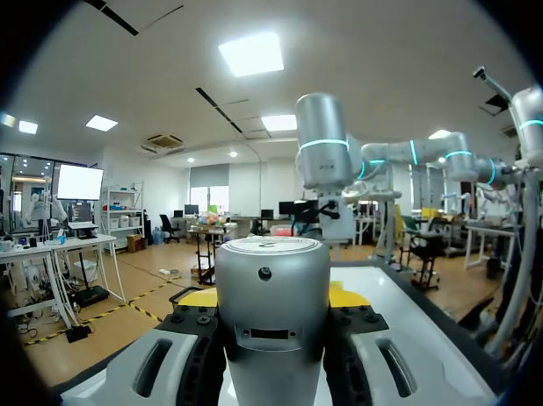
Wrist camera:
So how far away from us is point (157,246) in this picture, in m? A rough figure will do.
approx. 4.1 m
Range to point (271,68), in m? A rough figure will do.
approx. 1.7 m
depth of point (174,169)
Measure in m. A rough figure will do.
approx. 5.3 m
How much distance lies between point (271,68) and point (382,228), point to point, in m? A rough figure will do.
approx. 2.4 m
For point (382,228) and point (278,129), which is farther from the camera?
point (278,129)
